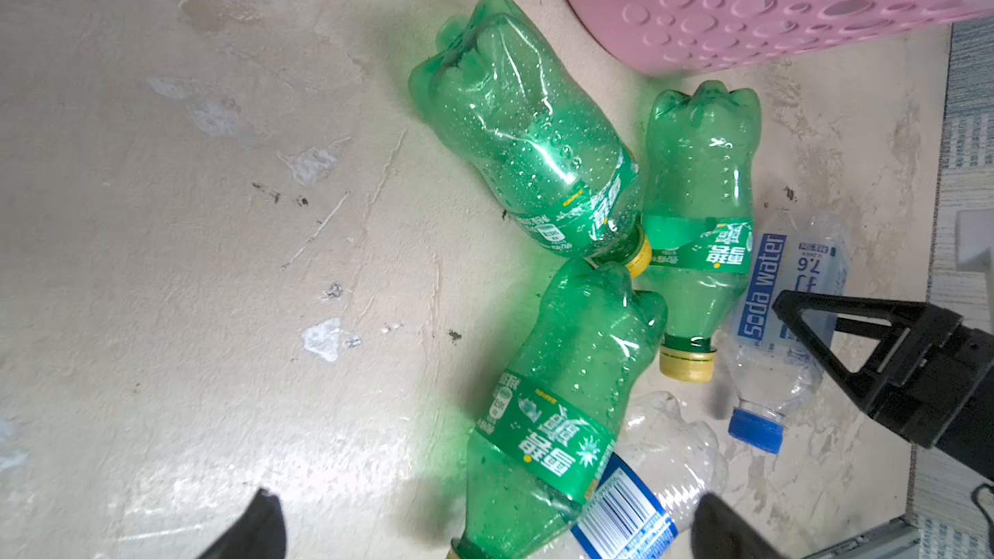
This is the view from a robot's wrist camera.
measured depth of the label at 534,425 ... 19.8 centimeters.
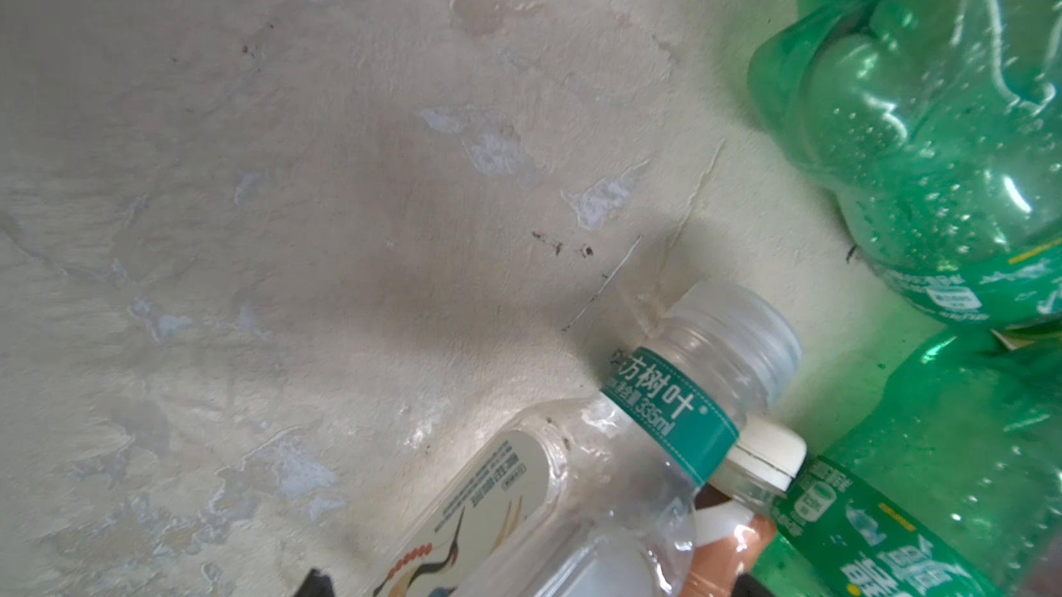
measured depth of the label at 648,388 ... 12.5 centimeters.
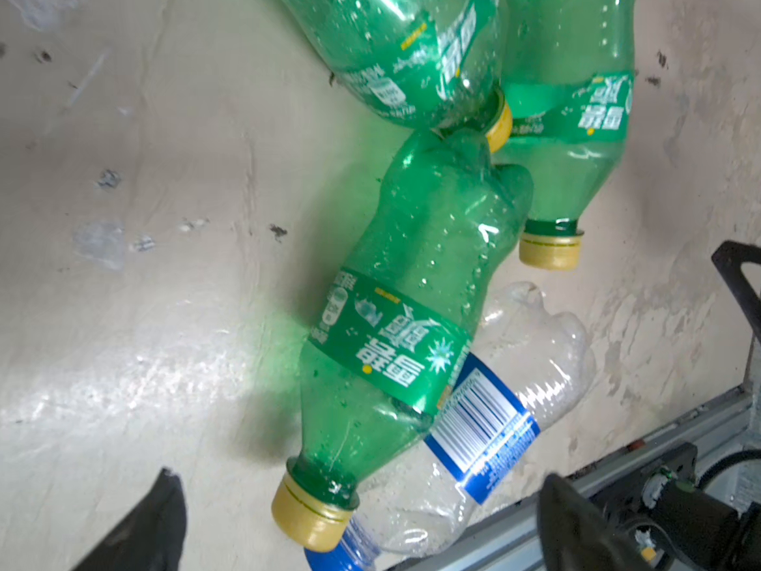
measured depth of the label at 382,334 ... 15.6 centimeters.
